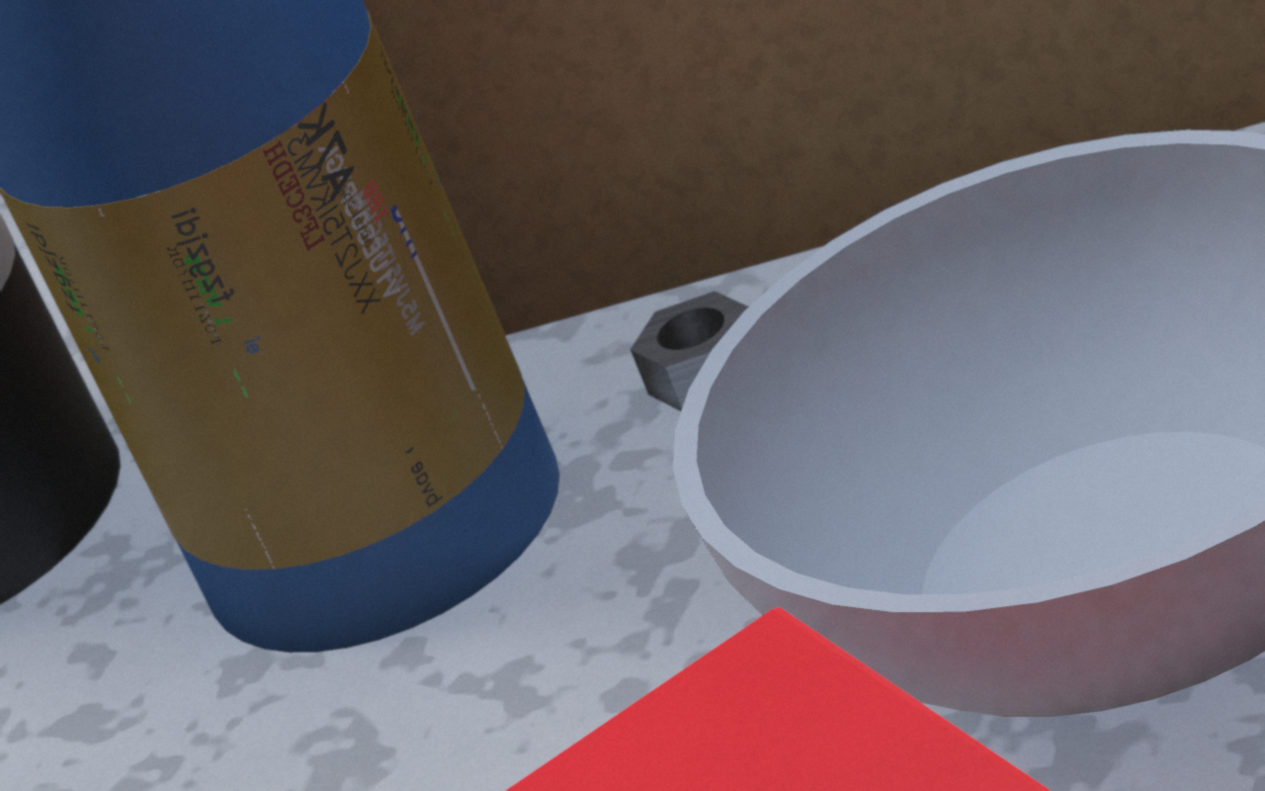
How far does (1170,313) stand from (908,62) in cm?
7.3

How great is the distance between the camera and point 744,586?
0.406 meters

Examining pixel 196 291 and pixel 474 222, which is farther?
pixel 474 222

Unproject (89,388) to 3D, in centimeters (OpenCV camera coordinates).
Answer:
(-8.8, -0.1, 56.6)

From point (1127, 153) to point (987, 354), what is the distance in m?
0.032

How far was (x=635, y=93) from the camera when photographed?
512 millimetres

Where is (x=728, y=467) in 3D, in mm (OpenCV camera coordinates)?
(12, 9, 435)

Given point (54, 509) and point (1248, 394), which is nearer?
point (1248, 394)

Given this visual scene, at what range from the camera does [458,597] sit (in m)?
0.480

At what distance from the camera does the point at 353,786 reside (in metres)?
0.454

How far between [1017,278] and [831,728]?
0.136m

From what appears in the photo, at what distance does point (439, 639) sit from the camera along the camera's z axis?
475mm

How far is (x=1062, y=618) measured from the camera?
1.247 feet

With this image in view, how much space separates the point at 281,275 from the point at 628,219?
0.087m

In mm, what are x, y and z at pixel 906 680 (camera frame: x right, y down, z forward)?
(31, 32, 397)

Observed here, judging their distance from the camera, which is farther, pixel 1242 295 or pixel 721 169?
pixel 721 169

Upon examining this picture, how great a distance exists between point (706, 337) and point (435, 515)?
0.188ft

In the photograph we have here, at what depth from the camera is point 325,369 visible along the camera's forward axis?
1.501ft

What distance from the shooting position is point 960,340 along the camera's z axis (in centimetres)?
45.9

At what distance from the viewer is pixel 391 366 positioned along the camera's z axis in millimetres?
462

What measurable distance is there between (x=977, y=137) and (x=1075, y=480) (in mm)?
82
